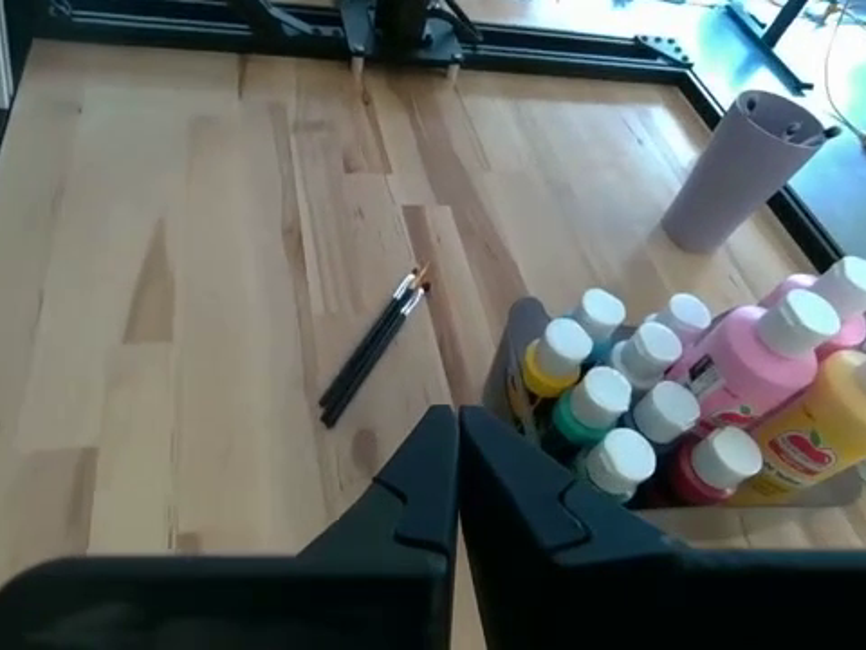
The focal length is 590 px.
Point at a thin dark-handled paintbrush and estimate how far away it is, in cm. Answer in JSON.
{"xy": [343, 378], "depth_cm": 39.1}
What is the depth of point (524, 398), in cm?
32.7
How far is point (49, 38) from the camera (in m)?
0.547
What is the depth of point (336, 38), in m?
0.607
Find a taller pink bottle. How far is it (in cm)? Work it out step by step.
Position in the image: (747, 367)
Edge pixels: (727, 316), (784, 399)
Size in pixels = sqrt((784 - 727)^2 + (399 - 316)^2) = 101 px
Real size ≈ 4.8 cm
Distance = focal length * real size / size in pixels = 590 * 4.8 / 101 = 28.0 cm
